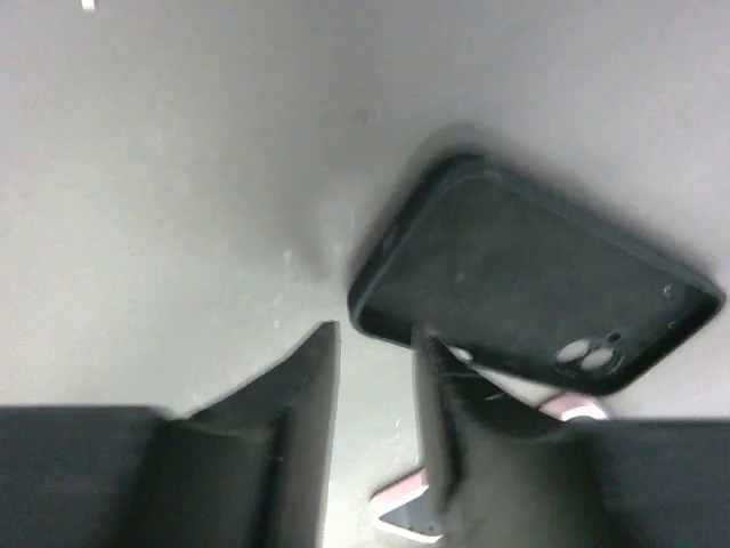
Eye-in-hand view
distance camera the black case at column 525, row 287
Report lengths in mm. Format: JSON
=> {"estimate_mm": 178}
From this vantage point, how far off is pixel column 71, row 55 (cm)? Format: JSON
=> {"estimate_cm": 10.7}
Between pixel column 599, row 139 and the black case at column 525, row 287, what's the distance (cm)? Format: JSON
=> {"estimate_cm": 6.2}
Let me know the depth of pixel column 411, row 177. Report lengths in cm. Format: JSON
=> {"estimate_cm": 14.1}
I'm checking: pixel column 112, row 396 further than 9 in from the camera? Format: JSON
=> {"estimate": false}
